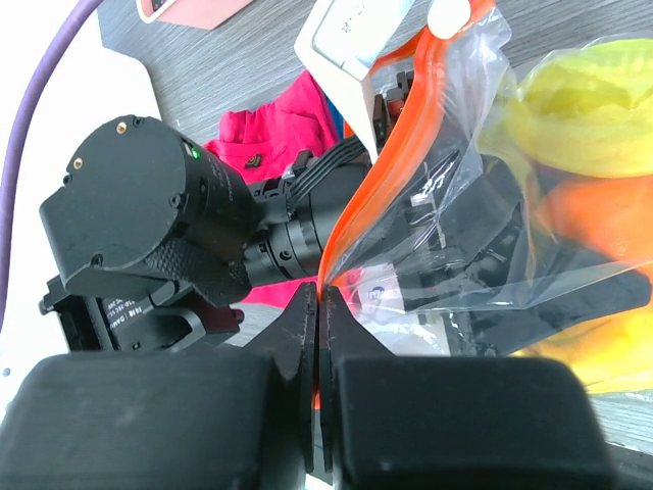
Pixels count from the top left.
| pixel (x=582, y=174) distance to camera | 9.6 in |
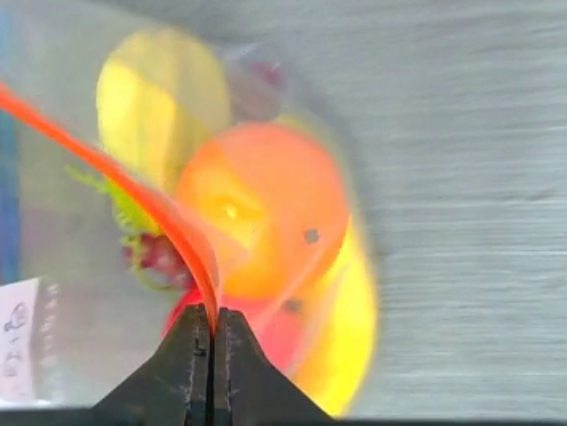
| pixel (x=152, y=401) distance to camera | 3.3 in |
